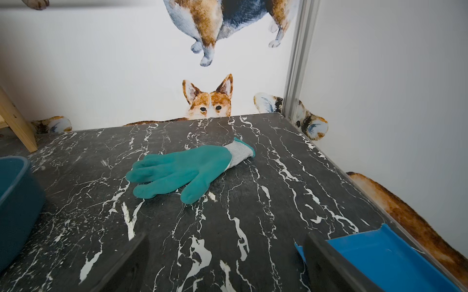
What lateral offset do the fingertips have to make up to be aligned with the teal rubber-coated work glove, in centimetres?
left 5.7cm

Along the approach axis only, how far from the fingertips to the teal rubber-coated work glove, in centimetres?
around 18.1cm

